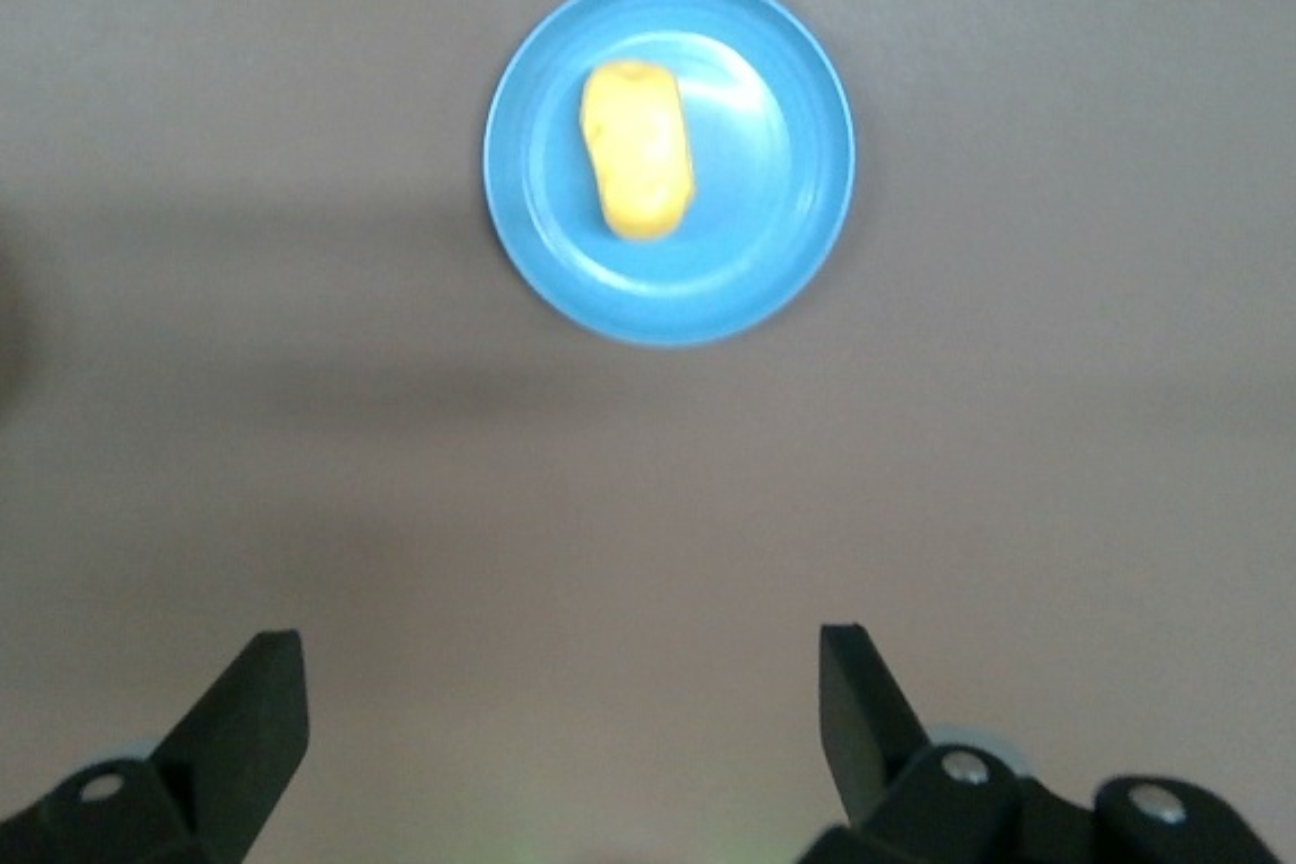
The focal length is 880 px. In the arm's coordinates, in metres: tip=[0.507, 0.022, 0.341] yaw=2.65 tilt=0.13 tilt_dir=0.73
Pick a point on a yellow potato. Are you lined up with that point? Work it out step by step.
Yellow potato: at (632, 123)
Spot straight below the gripper: (620, 292)
Gap right in the image ~ 0.008 m
Gap up in the image ~ 0.091 m
Image right, in the arm's axes = (cos(yaw), sin(yaw)) = (cos(2.65), sin(2.65)) = (-0.882, 0.472)
Image up, in the arm's axes = (-sin(yaw), cos(yaw)) = (-0.472, -0.882)
Move = gap right * image right + gap up * image up = 0.008 * (-0.882, 0.472) + 0.091 * (-0.472, -0.882) = (-0.050, -0.076) m
Target = tip + move = (0.507, 0.022) + (-0.050, -0.076) = (0.457, -0.054) m
Length of the move = sqrt((-0.050)**2 + (-0.076)**2) = 0.091 m
Lined up (within 0.02 m)? 0.091 >= 0.02, so no
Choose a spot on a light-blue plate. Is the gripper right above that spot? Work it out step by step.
Light-blue plate: at (763, 100)
Spot straight below the gripper: (620, 292)
Gap right in the image ~ 0.078 m
Gap up in the image ~ 0.103 m
Image right, in the arm's axes = (cos(yaw), sin(yaw)) = (cos(2.65), sin(2.65)) = (-0.882, 0.472)
Image up, in the arm's axes = (-sin(yaw), cos(yaw)) = (-0.472, -0.882)
Move = gap right * image right + gap up * image up = 0.078 * (-0.882, 0.472) + 0.103 * (-0.472, -0.882) = (-0.117, -0.054) m
Target = tip + move = (0.507, 0.022) + (-0.117, -0.054) = (0.390, -0.032) m
Length of the move = sqrt((-0.117)**2 + (-0.054)**2) = 0.129 m
Lined up (within 0.02 m)? 0.129 >= 0.02, so no
